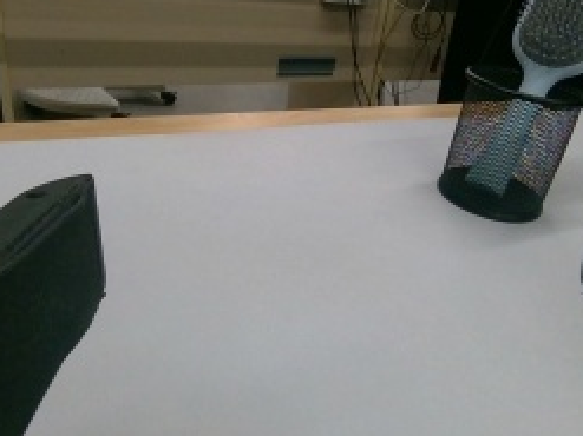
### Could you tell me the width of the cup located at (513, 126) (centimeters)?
About 7.7 centimeters, judging by the image.

